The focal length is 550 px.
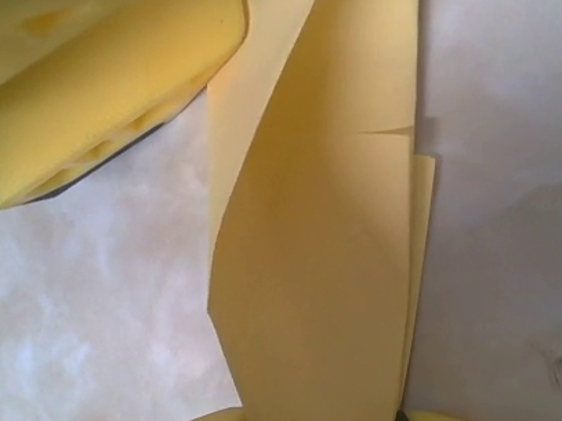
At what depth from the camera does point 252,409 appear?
0.092 metres

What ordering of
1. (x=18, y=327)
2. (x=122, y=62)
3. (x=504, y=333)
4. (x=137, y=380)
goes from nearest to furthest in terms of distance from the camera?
(x=504, y=333) → (x=122, y=62) → (x=137, y=380) → (x=18, y=327)

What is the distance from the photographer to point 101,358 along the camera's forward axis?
149 millimetres

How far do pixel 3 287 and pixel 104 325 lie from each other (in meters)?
0.056

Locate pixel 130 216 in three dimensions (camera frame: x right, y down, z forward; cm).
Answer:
(-3.7, 0.1, 13.9)

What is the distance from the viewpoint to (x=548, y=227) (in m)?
0.076

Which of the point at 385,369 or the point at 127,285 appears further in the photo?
the point at 127,285

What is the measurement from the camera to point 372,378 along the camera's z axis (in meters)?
0.089

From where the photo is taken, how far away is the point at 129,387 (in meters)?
0.142

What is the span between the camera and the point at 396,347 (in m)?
0.088

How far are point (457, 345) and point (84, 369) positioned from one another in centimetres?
11.1

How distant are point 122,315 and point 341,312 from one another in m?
0.074

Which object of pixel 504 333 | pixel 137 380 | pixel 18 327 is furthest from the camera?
pixel 18 327

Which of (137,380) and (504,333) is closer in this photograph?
(504,333)

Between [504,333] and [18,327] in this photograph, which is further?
[18,327]

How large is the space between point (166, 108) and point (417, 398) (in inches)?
2.97

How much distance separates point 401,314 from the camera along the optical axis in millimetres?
88

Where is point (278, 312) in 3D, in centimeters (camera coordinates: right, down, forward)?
(0.0, 1.7, 9.2)

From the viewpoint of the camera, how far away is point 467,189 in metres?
0.084

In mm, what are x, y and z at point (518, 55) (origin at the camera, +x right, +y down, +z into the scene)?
(35, -23, 79)

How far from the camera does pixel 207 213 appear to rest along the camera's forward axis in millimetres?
121

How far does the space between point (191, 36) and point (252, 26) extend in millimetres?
11
